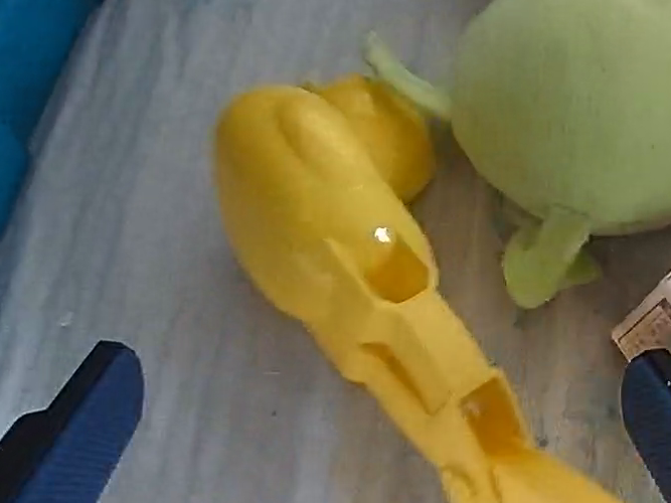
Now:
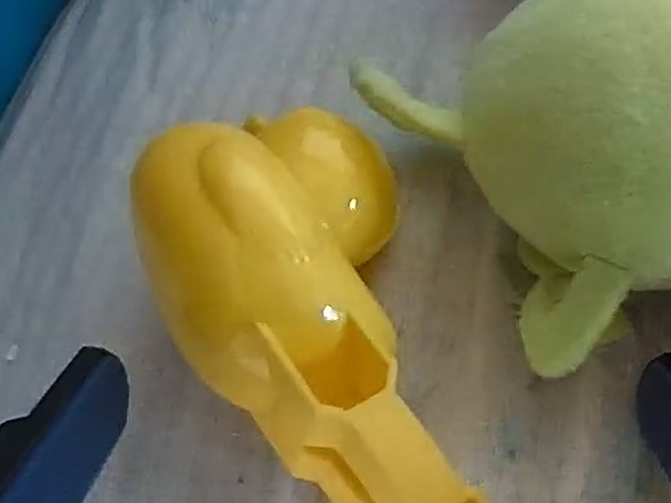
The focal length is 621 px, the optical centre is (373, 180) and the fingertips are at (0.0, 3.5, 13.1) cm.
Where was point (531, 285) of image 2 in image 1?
[512, 233]
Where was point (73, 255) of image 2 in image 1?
[119, 231]
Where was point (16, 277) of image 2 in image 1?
[67, 254]
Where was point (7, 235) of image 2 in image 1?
[56, 220]
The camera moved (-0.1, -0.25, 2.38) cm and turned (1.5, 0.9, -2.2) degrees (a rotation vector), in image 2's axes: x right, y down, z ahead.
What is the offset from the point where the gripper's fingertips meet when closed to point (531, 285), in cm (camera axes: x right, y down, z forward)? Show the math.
Match in image 1: (512, 233)
Lens distortion: small
Corrected for the turn = (512, 233) rotated by (-1.5, -0.9, 2.2) degrees = (500, 254)
Parallax in x = 500 - 531 = -31 px
Pixels from centre = 500 - 373 = 127 px
Depth = (focal length · move right - pixels from centre · move ahead) / parallax = (621 · (-0.1) - 127 · 2.38) / (-31) = (-62.1 - 302.26) / (-31) = -364.36 / (-31) = 11.8 cm
Right of the camera = (x - centre x) · depth / focal length = (531 - 373) · 11.8 / 621 = 3.0 cm
Down from the camera = (y - centre y) · depth / focal length = (285 - 180) · 11.8 / 621 = 2.0 cm
From the fingertips = (right, down, depth) - fingertips = (3.0, 2.0, 11.8) - (0.0, 3.5, 13.1) = (3.0, -1.5, -1.3) cm
Between the fingers? maybe
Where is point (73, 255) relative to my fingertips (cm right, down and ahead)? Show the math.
Match in image 1: (119, 231)
Lens distortion: too large to triangulate
Estimated depth ≈ 14.1 cm
Right of the camera ≈ -7.4 cm
Down from the camera ≈ 1.9 cm
From the fingertips = (right, down, depth) - fingertips = (-7.4, 1.9, 14.1) - (0.0, 3.5, 13.1) = (-7.4, -1.6, 1.0) cm
Between the fingers? no
